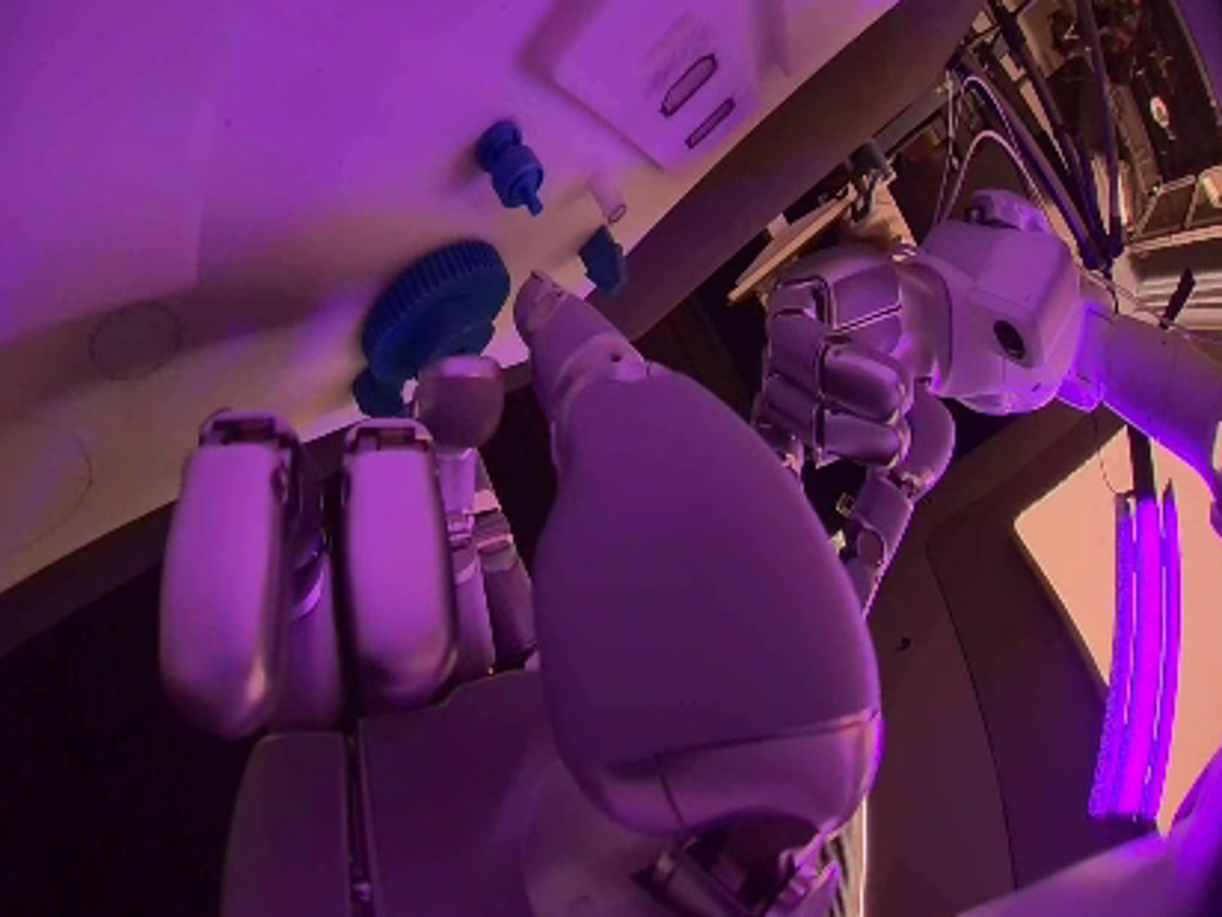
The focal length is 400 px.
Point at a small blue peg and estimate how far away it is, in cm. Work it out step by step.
Pixel: (505, 164)
Edges: (491, 183), (536, 155)
Size in the image = √((536 − 491)² + (183 − 155)²) = 53 px
Actual size ≈ 1.3 cm
Distance = focal length × actual size ÷ size in the image = 400 × 1.3 ÷ 53 = 9.8 cm
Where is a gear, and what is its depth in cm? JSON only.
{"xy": [425, 307], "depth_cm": 12.6}
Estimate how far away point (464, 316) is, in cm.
13.8
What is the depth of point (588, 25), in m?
0.072
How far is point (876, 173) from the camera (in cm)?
93.8
